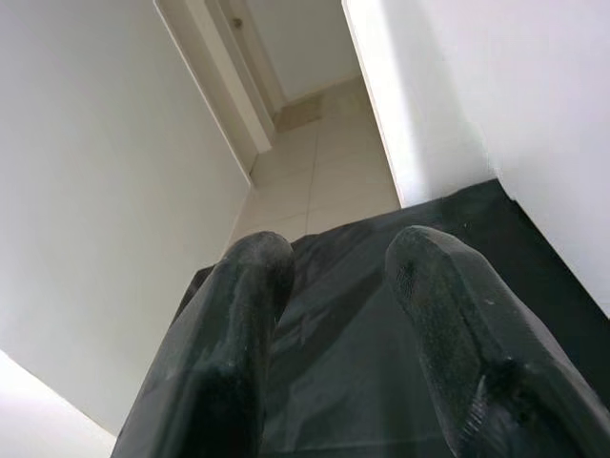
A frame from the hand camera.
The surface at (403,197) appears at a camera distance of 18.5 inches.
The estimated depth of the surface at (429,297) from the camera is 3.0 inches.
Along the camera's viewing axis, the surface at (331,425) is 10.8 inches out.
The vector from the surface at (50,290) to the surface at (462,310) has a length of 36.8 inches.
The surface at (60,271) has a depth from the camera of 32.5 inches.
